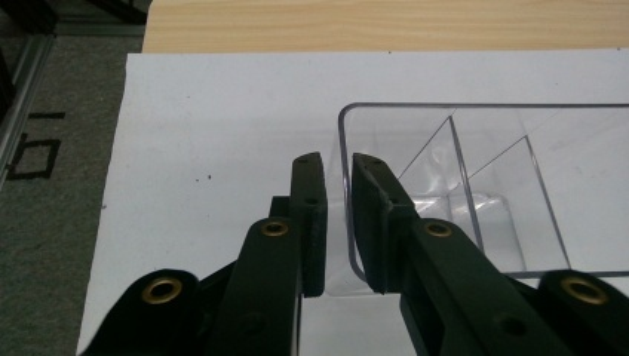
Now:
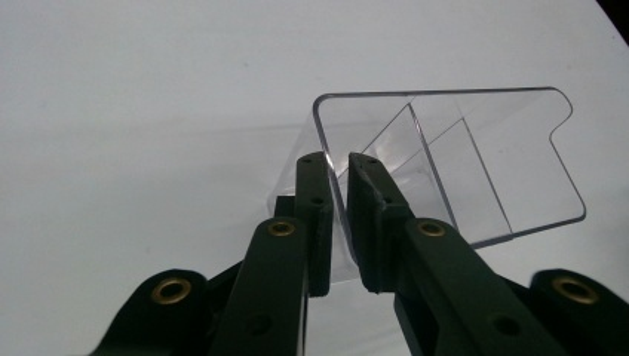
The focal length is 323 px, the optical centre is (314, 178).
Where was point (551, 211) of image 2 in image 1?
out of view
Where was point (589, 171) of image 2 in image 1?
out of view
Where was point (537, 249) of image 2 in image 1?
out of view
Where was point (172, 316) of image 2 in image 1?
on the gripper
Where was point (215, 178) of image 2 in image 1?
hidden
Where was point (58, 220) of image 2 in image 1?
hidden
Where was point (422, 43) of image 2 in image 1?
out of view
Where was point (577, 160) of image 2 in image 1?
out of view
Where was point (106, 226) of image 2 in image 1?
hidden
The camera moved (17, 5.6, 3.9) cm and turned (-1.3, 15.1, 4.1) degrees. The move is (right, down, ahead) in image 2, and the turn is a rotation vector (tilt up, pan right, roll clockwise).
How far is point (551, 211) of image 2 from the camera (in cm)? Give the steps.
Same point in image 1: out of view, so can't triangulate
Depth ≈ 25.8 cm
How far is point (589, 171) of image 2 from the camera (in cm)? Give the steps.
Same point in image 1: out of view, so can't triangulate
Depth ≈ 29.0 cm
